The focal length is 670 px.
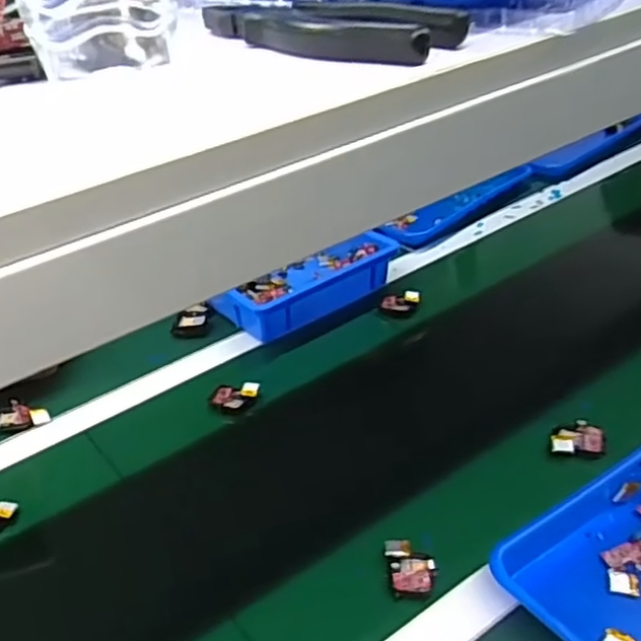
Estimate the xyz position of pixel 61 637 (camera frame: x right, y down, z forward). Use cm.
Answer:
(-32.0, 39.1, 75.1)

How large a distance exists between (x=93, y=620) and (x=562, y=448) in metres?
0.57

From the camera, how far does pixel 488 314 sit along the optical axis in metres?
0.99

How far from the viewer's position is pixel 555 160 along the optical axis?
1.25 metres

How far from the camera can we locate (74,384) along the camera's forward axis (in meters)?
0.79

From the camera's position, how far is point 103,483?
25.75 inches

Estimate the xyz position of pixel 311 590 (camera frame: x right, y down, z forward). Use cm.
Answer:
(-0.9, 23.3, 55.3)

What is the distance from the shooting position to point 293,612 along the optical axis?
53.3cm

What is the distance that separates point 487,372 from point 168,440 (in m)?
0.49

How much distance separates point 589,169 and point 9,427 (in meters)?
1.05

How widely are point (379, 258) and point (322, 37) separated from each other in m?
0.59

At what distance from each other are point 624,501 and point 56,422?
585mm

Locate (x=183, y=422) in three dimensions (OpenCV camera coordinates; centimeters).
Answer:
(-15.9, 11.8, 74.0)

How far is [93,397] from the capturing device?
0.77 m

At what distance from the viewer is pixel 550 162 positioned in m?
1.26

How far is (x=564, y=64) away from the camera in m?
0.35

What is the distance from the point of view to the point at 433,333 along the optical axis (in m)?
1.07
